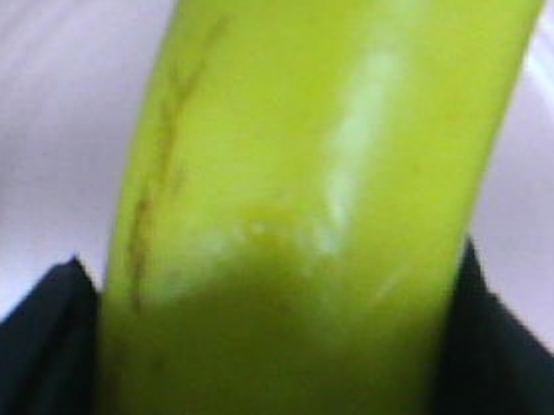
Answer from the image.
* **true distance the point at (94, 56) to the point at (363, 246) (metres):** 0.136
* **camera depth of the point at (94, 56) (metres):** 0.214
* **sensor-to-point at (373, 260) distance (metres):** 0.092
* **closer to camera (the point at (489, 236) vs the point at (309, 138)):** point at (309, 138)
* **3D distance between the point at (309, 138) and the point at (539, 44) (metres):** 0.150
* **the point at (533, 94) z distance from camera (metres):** 0.227
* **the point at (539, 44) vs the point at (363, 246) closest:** point at (363, 246)
